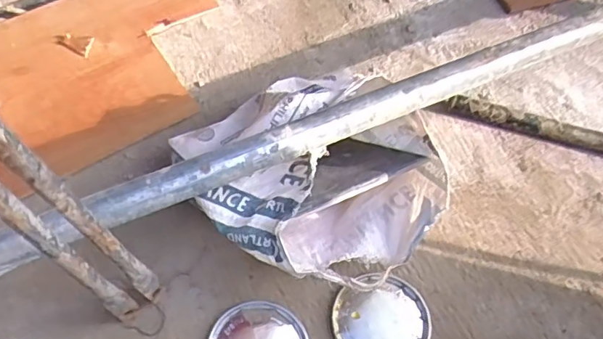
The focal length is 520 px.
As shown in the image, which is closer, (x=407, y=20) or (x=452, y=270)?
(x=452, y=270)

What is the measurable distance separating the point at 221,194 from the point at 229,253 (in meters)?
0.121

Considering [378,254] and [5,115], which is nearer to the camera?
[378,254]

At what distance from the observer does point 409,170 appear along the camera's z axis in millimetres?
829

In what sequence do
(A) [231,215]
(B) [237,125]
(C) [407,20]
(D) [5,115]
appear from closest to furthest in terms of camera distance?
(A) [231,215] → (B) [237,125] → (D) [5,115] → (C) [407,20]

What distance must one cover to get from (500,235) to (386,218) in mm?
198

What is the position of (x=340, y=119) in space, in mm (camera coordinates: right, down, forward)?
(49, -64, 690)

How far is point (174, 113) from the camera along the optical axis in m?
0.888

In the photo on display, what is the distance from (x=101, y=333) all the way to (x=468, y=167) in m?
0.656

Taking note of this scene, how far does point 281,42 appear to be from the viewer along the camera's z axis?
3.294 feet

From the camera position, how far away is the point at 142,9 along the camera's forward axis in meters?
1.011

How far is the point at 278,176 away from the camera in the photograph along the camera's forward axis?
750mm

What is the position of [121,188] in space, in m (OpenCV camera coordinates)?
(-0.219, 0.023, 0.628)

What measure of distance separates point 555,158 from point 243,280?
57.1 centimetres

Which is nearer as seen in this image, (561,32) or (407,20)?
(561,32)

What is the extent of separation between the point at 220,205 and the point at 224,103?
0.872 feet

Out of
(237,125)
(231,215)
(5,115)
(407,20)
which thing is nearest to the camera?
(231,215)

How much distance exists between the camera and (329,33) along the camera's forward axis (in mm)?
1019

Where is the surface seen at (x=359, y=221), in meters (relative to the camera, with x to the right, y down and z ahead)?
(0.091, 0.082, 0.828)

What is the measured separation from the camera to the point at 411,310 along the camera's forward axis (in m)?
0.797

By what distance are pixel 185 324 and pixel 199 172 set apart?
0.265 meters

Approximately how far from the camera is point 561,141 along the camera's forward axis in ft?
3.038

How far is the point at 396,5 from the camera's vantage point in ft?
3.452
